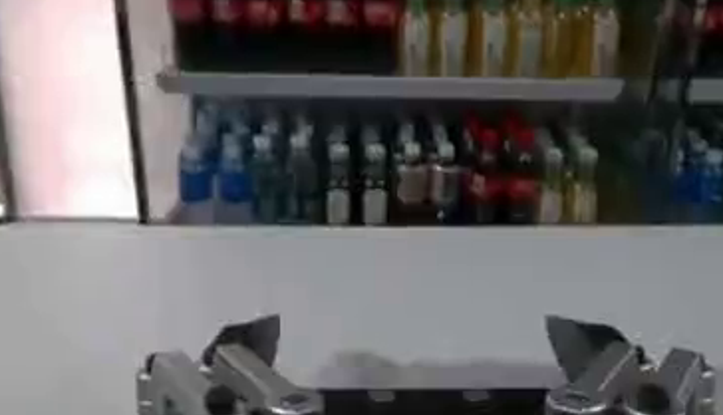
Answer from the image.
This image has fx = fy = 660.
Which is at less depth: the spot at pixel (8,275) or the spot at pixel (229,169)?

spot at pixel (8,275)

When you look at this picture and think about how far things are from the camera, which would you say is nearer, the spot at pixel (50,40) or the spot at pixel (582,211)?

spot at pixel (582,211)

Does the spot at pixel (620,284) lie farther from the camera than the spot at pixel (376,50)?

no

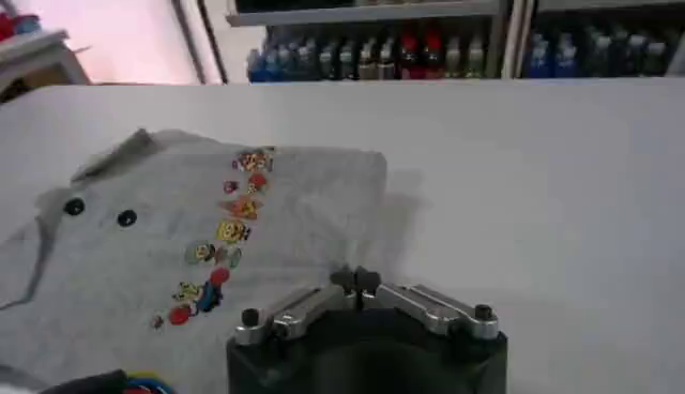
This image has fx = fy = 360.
Which is at less depth: the spot at pixel (295,141) or the spot at pixel (242,41)?

spot at pixel (295,141)

When you look at this picture and think about how far things are from the camera, which would you say is nearer, the spot at pixel (360,103) or the spot at pixel (322,253)?

spot at pixel (322,253)

Does the spot at pixel (394,215) lie farther from the camera than the spot at pixel (598,278)?

yes

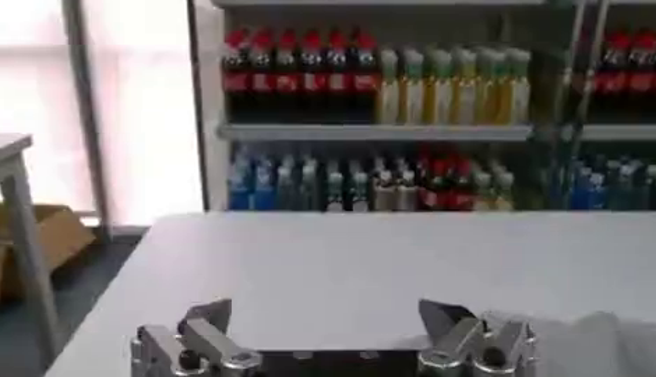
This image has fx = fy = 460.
Which is at less depth: the spot at pixel (80,87) or the spot at pixel (164,313)?

spot at pixel (164,313)

When you look at this picture and think about how far things are from the camera, which would you say is nearer, the spot at pixel (570,186) or the spot at pixel (471,152)?

spot at pixel (570,186)

Does the spot at pixel (521,239) lie farther from the camera than the spot at pixel (217,35)?

no

